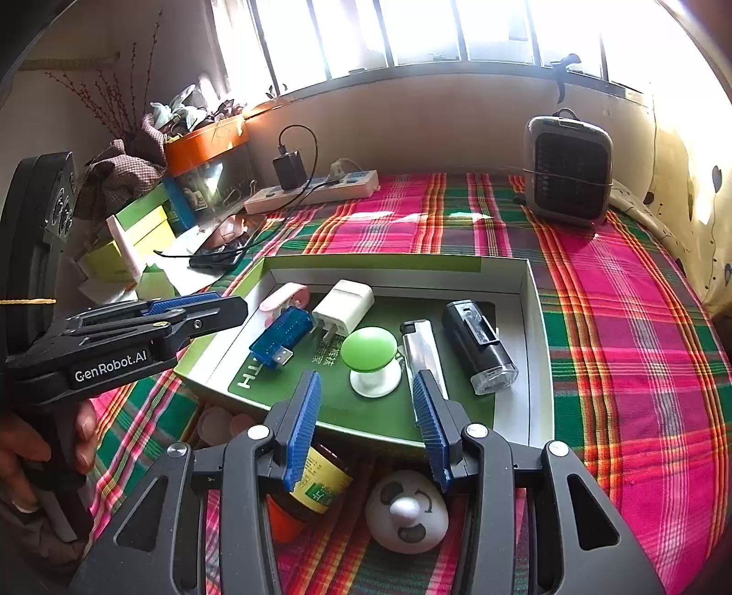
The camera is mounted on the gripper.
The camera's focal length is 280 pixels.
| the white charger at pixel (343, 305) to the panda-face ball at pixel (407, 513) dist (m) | 0.15 |
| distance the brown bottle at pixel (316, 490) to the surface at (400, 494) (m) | 0.04 |
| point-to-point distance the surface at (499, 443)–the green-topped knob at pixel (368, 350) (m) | 0.10 |
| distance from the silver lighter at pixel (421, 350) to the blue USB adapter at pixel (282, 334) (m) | 0.11 |
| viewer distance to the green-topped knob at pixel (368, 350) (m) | 0.16 |
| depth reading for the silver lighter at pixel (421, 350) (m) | 0.18 |
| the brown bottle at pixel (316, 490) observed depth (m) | 0.11 |
